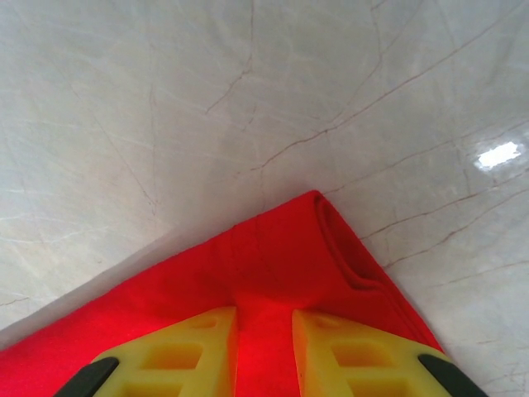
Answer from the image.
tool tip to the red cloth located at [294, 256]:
1.1 inches
